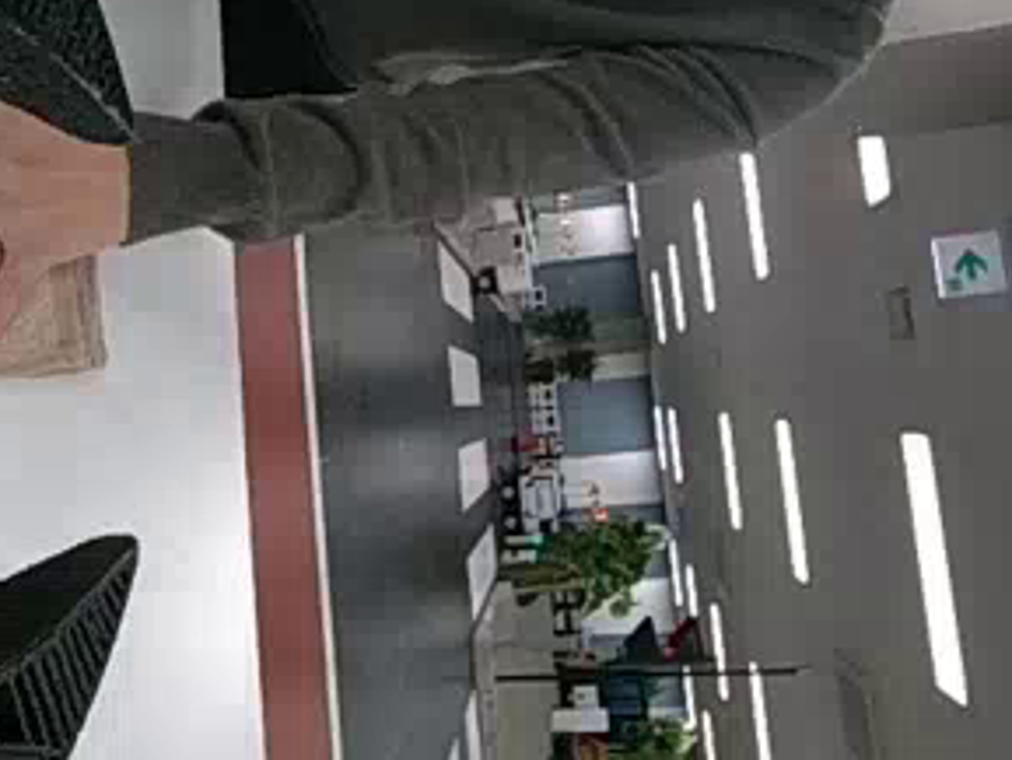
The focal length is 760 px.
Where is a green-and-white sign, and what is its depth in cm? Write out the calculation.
Position in the image: (975, 267)
Edges: (970, 234), (974, 296)
Size in the image = √((974 - 970)² + (296 - 234)²) = 62 px
True size ≈ 23.1 cm
Depth = focal length × true size / size in the image = 760 × 23.1 / 62 = 283.2 cm
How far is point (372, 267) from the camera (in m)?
4.48
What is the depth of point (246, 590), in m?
0.58
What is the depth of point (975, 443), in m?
3.17
